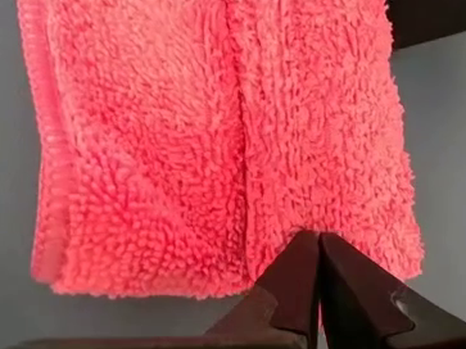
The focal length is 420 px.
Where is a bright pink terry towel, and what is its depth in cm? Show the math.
Position in the image: (218, 108)
Opposite edges: (39, 126), (399, 104)
Apparent span = √((399 - 39)² + (126 - 104)²) = 361 px
True span ≈ 9.9 cm
Depth = focal length × true span / apparent span = 420 × 9.9 / 361 = 11.5 cm
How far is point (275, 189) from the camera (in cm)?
11.2
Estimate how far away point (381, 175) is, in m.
0.119
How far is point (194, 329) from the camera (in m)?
0.117
